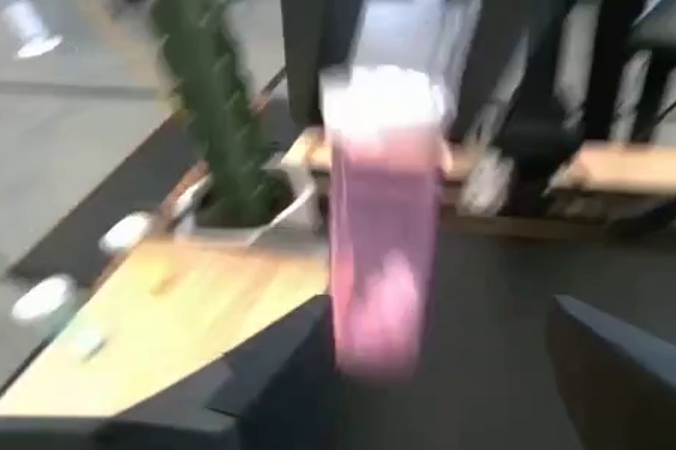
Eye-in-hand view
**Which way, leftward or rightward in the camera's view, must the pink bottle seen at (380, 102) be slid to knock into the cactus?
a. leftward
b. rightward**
a

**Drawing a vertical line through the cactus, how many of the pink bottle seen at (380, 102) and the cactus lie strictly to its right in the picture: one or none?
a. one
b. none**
a

